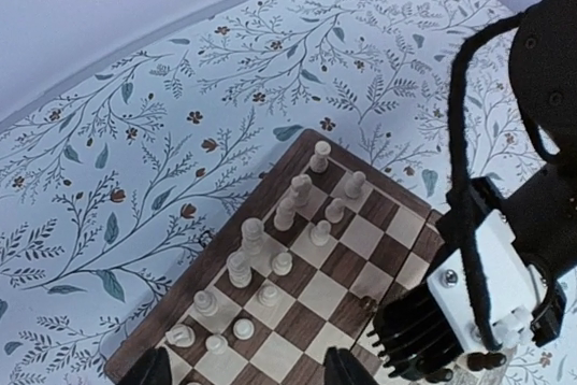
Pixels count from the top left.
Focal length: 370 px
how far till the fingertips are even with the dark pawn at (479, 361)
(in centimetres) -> 8.4 centimetres.
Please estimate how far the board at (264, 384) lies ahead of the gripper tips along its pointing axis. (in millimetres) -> 94 millimetres.
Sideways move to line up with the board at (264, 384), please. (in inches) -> Right: 0.5 inches.
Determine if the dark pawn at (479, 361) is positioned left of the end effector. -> No.
